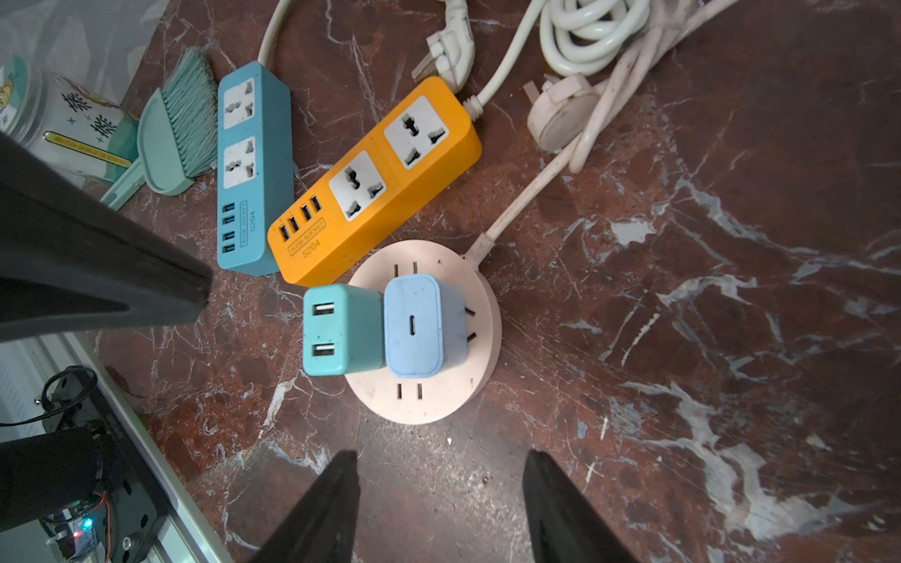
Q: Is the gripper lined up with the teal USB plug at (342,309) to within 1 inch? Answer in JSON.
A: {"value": false}
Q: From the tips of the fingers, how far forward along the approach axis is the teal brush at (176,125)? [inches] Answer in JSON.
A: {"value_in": 11.3}
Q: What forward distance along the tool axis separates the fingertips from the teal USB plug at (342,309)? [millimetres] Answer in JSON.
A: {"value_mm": 64}
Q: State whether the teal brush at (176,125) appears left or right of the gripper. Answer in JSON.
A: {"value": "left"}
